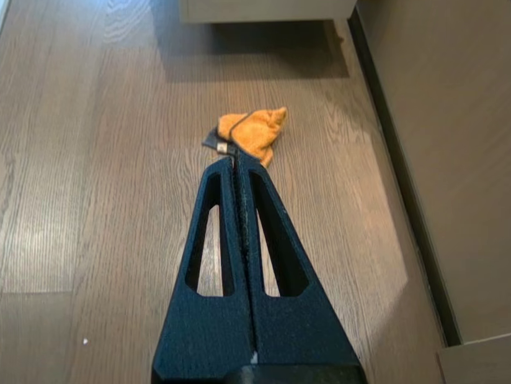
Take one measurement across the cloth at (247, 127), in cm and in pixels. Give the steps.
Physical span: about 13.2 cm
Edges: (220, 117), (277, 138)
Span in the image = sqrt((277 - 220)^2 + (138 - 117)^2) = 61 px
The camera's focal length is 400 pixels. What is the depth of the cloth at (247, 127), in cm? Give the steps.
Depth = focal length * physical span / span in the image = 400 * 13.2 / 61 = 86.6 cm
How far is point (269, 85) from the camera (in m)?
0.941
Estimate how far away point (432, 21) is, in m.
0.674
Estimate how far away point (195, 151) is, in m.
0.851
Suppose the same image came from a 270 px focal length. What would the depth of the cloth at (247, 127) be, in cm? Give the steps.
Depth = focal length * physical span / span in the image = 270 * 13.2 / 61 = 58.4 cm
